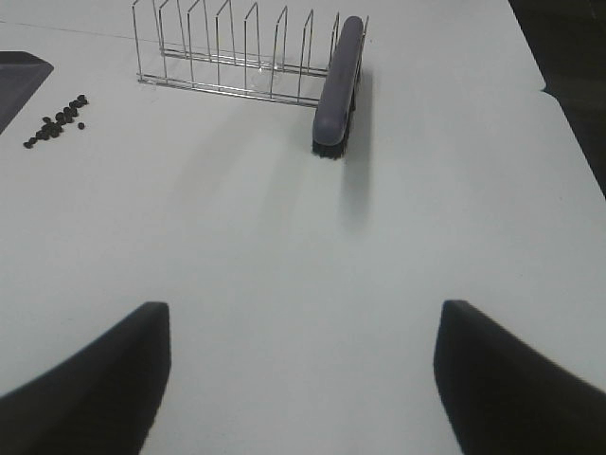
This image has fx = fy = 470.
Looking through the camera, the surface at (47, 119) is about 57.6 cm away.
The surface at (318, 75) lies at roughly 71.4 cm from the camera.
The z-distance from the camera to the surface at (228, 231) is 47.3 cm.
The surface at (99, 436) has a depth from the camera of 8.1 cm.
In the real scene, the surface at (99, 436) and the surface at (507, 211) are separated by 51.5 cm, point to point.
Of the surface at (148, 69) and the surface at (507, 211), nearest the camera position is the surface at (507, 211).
